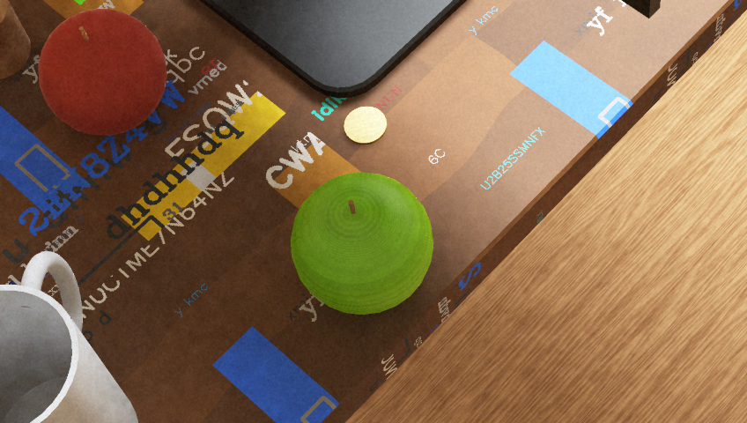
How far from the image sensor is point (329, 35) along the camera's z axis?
882 millimetres

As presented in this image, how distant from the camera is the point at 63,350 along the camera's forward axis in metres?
0.772

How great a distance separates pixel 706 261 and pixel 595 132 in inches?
39.98

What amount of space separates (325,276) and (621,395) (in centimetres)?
104.9

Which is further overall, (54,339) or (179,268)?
(179,268)

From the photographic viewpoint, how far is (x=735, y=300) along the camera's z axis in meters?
1.786

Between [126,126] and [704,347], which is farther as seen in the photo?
[704,347]

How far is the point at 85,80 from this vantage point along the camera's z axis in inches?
32.50

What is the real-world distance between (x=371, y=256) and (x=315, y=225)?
0.110 feet

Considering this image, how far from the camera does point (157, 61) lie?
846mm

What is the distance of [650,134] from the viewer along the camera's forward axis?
1905 mm

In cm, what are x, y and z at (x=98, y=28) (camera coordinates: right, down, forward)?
(-15.1, -10.0, 83.4)

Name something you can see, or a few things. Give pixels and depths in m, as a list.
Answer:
- coin (365, 125): 0.859 m

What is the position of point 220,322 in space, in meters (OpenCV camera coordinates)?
(-0.082, 0.059, 0.814)

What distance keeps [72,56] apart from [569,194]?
1127 millimetres

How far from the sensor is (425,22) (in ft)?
2.881

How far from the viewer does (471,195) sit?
2.731 ft
